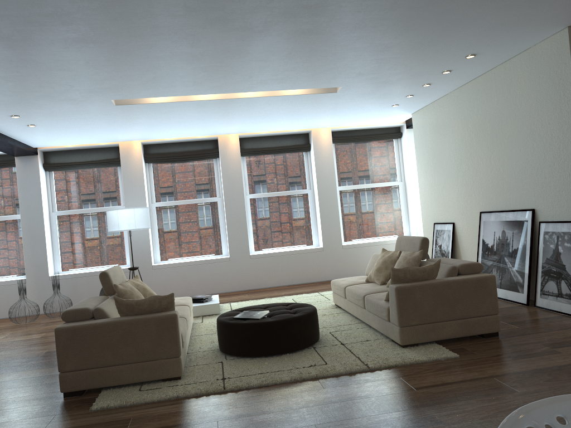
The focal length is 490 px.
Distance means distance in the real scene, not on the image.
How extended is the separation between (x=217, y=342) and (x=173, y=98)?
3.26 meters

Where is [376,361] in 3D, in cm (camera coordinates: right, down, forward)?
(77, 126, 419)

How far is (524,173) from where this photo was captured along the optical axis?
5999 mm

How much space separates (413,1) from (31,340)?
20.3ft

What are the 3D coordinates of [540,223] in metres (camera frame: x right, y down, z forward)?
(2.97, 0.11, 5.78)

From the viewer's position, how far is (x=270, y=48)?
4.91m

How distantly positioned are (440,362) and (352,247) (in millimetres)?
5802

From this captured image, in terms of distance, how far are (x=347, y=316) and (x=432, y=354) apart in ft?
6.47

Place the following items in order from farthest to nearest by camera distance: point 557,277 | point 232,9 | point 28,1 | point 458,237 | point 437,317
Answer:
point 458,237 > point 557,277 > point 437,317 > point 232,9 > point 28,1

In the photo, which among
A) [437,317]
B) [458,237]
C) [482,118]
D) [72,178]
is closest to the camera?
[437,317]

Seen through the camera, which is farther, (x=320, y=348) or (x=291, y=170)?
(x=291, y=170)

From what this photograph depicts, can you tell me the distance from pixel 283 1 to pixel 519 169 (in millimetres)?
3827

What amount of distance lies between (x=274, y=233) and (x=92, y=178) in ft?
12.0

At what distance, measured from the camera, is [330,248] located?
978 centimetres

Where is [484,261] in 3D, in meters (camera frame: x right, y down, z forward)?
(2.75, 0.66, 6.82)

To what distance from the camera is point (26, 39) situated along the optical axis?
4118 millimetres

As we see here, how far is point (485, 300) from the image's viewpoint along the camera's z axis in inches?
183

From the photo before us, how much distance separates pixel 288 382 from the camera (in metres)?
3.94

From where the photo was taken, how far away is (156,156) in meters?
9.53

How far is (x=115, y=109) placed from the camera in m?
6.69

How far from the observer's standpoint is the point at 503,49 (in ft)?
18.6

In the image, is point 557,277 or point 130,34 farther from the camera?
point 557,277

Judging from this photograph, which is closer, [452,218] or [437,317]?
[437,317]
